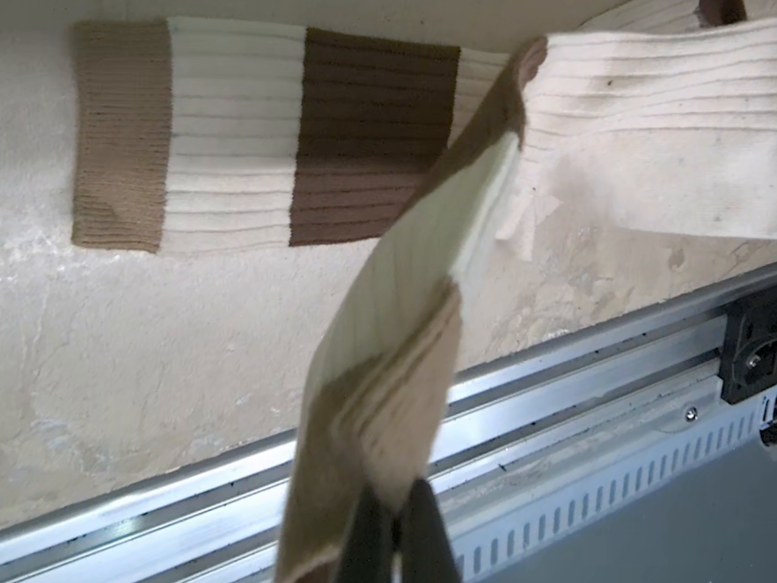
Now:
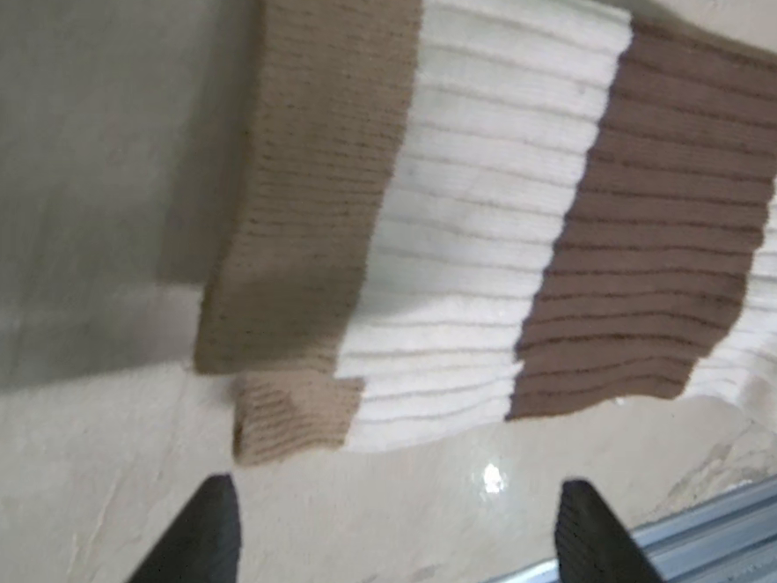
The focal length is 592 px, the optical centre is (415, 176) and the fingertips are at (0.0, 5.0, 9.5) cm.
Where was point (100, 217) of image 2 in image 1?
[16, 109]
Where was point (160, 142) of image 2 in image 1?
[46, 62]
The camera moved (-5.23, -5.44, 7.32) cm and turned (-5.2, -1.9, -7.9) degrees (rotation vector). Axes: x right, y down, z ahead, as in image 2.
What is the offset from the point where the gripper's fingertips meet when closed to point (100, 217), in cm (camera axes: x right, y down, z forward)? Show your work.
Match in image 1: (16, 109)
Lens distortion: small
With the camera's turn undone = (16, 109) rotated by (5.2, 1.9, 7.9) degrees = (53, 3)
Parallax in y = 3 - 217 = -214 px
Pixels from centre = 3 - 176 = -173 px
Depth = (focal length · move down - pixels from centre · move ahead) / parallax = (592 · (-5.44) - (-173) · 7.32) / (-214) = (-3220.48 - (-1266.36)) / (-214) = -1954.12 / (-214) = 9.1 cm
Right of the camera = (x - centre x) · depth / focal length = (100 - 415) · 9.1 / 592 = -4.8 cm
Down from the camera = (y - centre y) · depth / focal length = (217 - 176) · 9.1 / 592 = 0.6 cm
From the fingertips = (right, down, depth) - fingertips = (-4.8, 0.6, 9.1) - (0.0, 5.0, 9.5) = (-4.8, -4.4, -0.4) cm
Is that point where the fingertips would close? no
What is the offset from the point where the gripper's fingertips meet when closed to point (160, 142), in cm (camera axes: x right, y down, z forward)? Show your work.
Match in image 1: (46, 62)
Lens distortion: small
With the camera's turn undone = (46, 62) rotated by (5.2, 1.9, 7.9) degrees = (87, -41)
Parallax in y = -41 - 142 = -183 px
Pixels from centre = -41 - 176 = -217 px
Depth = (focal length · move down - pixels from centre · move ahead) / parallax = (592 · (-5.44) - (-217) · 7.32) / (-183) = (-3220.48 - (-1588.44)) / (-183) = -1632.04 / (-183) = 8.9 cm
Right of the camera = (x - centre x) · depth / focal length = (160 - 415) · 8.9 / 592 = -3.8 cm
Down from the camera = (y - centre y) · depth / focal length = (142 - 176) · 8.9 / 592 = -0.5 cm
From the fingertips = (right, down, depth) - fingertips = (-3.8, -0.5, 8.9) - (0.0, 5.0, 9.5) = (-3.8, -5.5, -0.6) cm
Is that point where the fingertips would close? no
